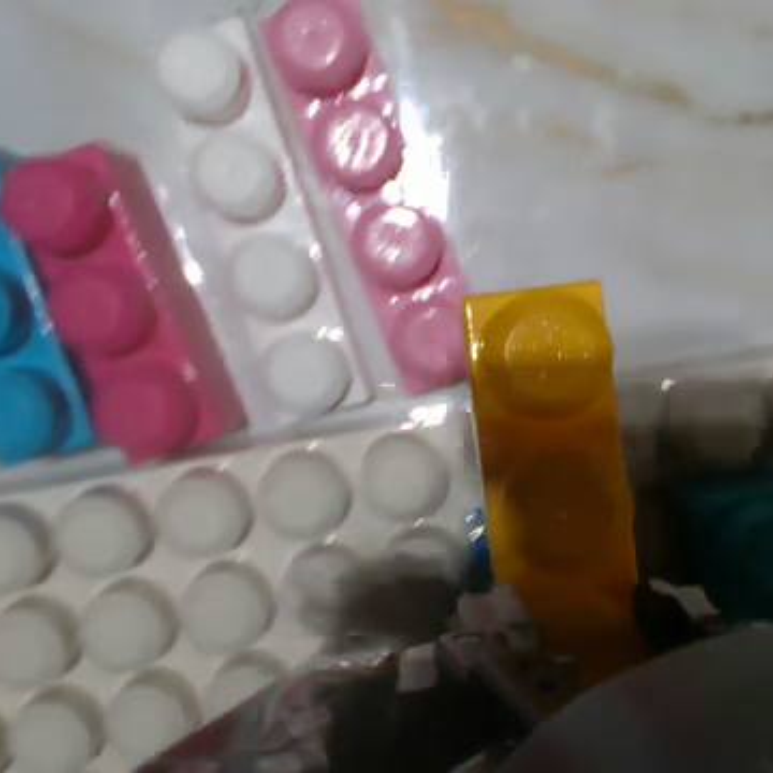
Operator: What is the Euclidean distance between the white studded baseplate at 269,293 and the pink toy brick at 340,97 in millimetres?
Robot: 64 mm.
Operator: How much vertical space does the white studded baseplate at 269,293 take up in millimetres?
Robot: 38 mm.
